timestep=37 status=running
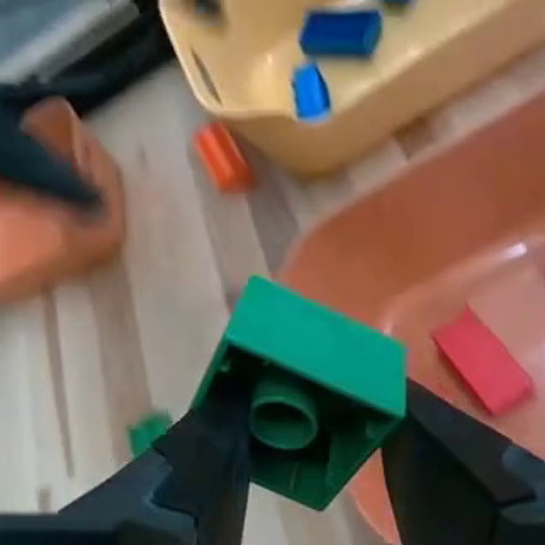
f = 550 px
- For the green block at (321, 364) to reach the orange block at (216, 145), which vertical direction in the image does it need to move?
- Up.
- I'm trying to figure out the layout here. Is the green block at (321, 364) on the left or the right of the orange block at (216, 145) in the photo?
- Right.
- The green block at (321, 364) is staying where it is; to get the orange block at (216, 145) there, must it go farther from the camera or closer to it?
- Closer.
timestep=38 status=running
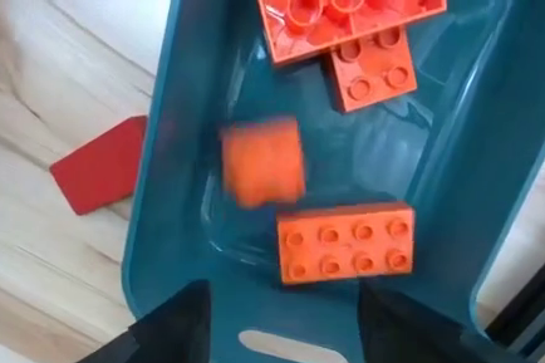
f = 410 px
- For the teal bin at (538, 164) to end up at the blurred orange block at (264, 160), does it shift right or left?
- Left.
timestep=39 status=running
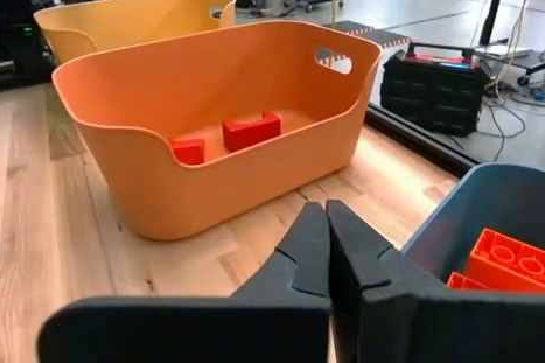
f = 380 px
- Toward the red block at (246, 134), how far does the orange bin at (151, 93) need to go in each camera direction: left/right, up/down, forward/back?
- Right: 10 centimeters, down: 4 centimeters and forward: 1 centimeter.
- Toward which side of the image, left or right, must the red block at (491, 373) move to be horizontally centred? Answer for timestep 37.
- Left.
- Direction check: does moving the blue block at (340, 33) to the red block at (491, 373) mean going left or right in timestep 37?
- Right.
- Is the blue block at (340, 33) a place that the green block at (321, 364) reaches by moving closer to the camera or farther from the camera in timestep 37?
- Farther.
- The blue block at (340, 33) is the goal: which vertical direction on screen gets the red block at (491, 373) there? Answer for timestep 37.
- Up.
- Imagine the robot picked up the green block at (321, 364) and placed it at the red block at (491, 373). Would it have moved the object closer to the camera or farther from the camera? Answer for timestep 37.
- Farther.
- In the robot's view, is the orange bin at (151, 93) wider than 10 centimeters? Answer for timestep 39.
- Yes.
